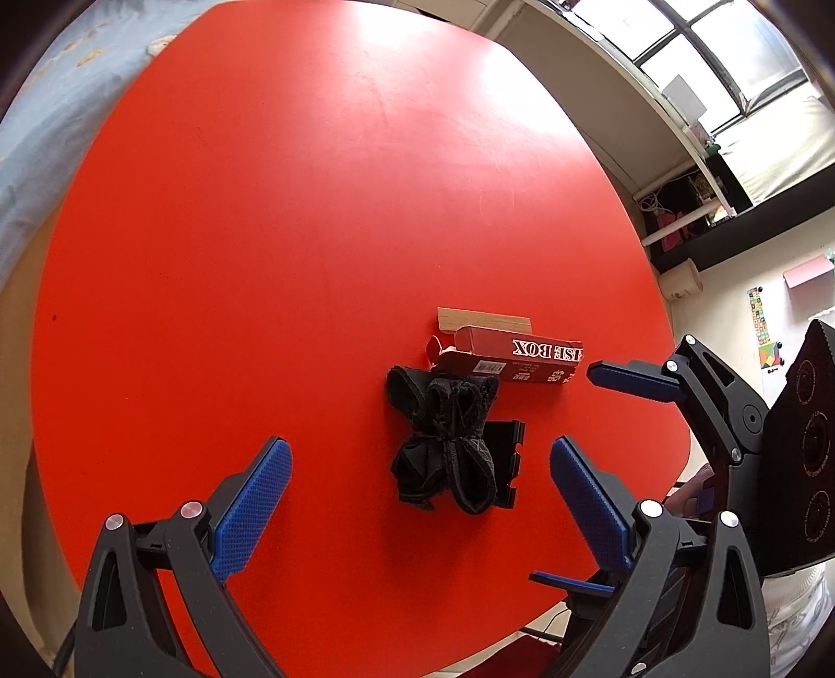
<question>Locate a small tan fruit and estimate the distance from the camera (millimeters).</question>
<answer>I can't spot any small tan fruit.</answer>
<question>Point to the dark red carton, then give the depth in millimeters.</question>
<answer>(522, 360), 156mm</answer>
